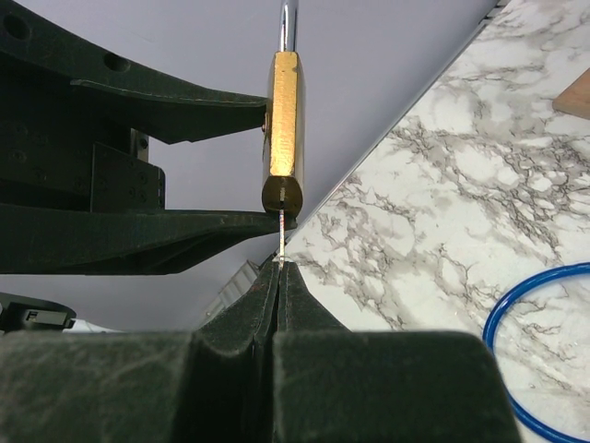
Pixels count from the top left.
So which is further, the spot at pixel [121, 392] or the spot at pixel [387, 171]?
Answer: The spot at pixel [387, 171]
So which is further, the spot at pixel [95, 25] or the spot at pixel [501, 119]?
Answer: The spot at pixel [501, 119]
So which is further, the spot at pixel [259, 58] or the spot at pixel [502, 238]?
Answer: The spot at pixel [259, 58]
